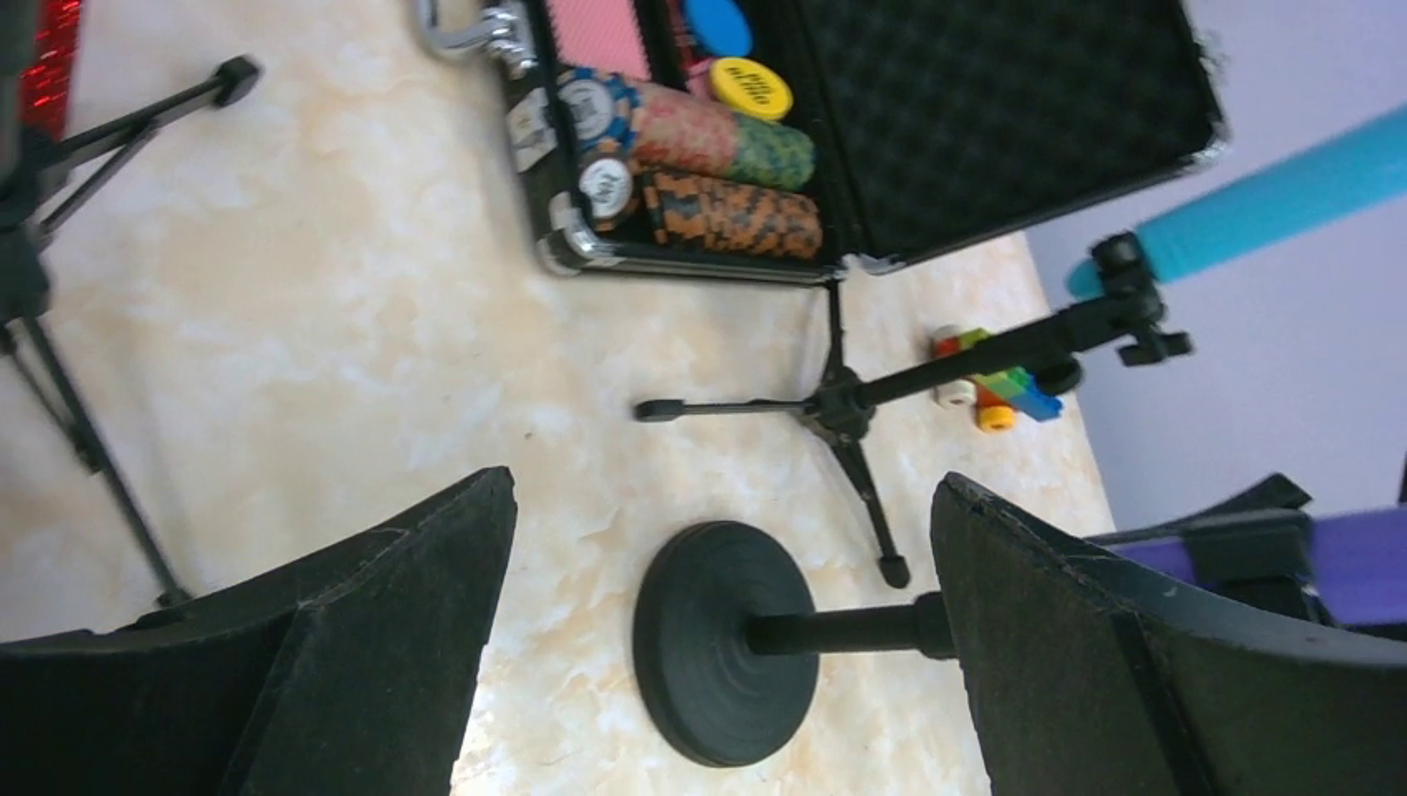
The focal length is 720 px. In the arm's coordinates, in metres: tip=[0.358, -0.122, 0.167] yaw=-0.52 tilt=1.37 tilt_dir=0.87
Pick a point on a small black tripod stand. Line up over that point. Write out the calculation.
Small black tripod stand: pixel (1037, 347)
Going straight down, the gripper lands at: (427, 588)
Error right in the picture ≈ 0.200 m
Error up in the picture ≈ 0.111 m
Picture right, in the arm's axes = (cos(yaw), sin(yaw)) = (cos(-0.52), sin(-0.52)) = (0.868, -0.497)
Picture up, in the arm's axes = (-sin(yaw), cos(yaw)) = (0.497, 0.868)
Move = error right × picture right + error up × picture up = 0.200 × (0.868, -0.497) + 0.111 × (0.497, 0.868) = (0.229, -0.003) m
Goal = tip + move = (0.358, -0.122) + (0.229, -0.003) = (0.587, -0.125) m
Distance to move = √(0.229² + (-0.003)²) = 0.229 m
Lined up to begin with (within 0.02 m)? 0.229 ≥ 0.02, so no
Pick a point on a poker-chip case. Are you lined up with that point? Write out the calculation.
Poker-chip case: pixel (994, 111)
Going straight down, the gripper lands at: (427, 588)
Error right in the picture ≈ 0.244 m
Error up in the picture ≈ 0.298 m
Picture right, in the arm's axes = (cos(yaw), sin(yaw)) = (cos(-0.52), sin(-0.52)) = (0.868, -0.497)
Picture up, in the arm's axes = (-sin(yaw), cos(yaw)) = (0.497, 0.868)
Move = error right × picture right + error up × picture up = 0.244 × (0.868, -0.497) + 0.298 × (0.497, 0.868) = (0.360, 0.137) m
Goal = tip + move = (0.358, -0.122) + (0.360, 0.137) = (0.718, 0.015) m
Distance to move = √(0.360² + 0.137²) = 0.385 m
Lined up (within 0.02 m)? 0.385 ≥ 0.02, so no
